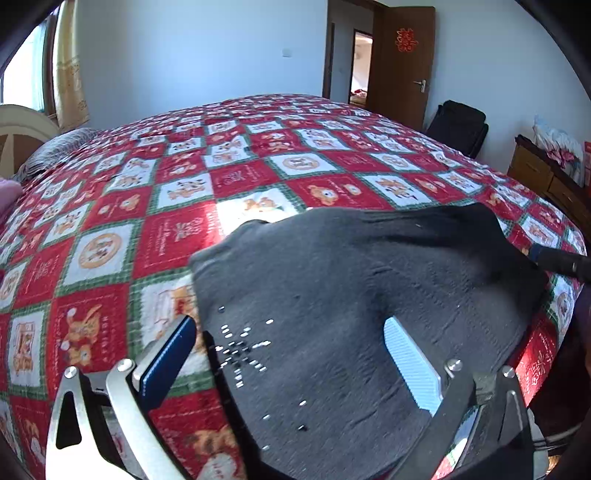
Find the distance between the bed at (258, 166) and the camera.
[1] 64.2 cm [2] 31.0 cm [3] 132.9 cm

2

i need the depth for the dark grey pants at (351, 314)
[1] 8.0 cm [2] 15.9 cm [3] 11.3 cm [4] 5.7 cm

3

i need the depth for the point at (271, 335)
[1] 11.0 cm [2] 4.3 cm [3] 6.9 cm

1

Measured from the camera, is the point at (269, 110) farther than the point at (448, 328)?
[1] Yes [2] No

1

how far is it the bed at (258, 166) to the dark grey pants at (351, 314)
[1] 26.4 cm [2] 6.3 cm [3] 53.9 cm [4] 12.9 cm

1

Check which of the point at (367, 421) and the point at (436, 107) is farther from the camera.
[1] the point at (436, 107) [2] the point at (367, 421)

1

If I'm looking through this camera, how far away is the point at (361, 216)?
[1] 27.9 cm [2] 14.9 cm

2

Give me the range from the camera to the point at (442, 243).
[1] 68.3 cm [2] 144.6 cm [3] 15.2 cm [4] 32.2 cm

3

